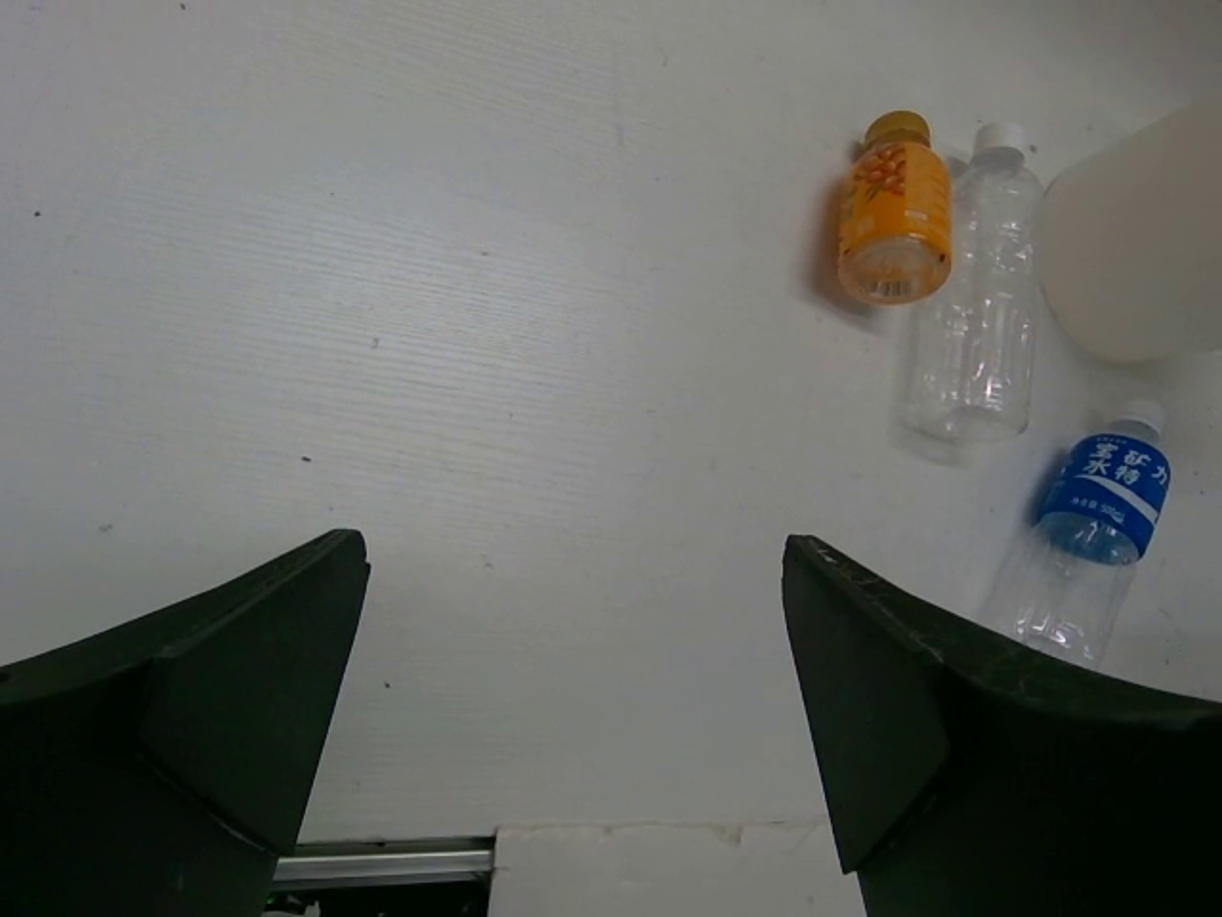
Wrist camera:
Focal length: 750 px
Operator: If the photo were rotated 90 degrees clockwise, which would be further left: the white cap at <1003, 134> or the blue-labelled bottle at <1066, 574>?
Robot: the blue-labelled bottle
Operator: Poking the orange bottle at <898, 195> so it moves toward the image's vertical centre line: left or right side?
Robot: right
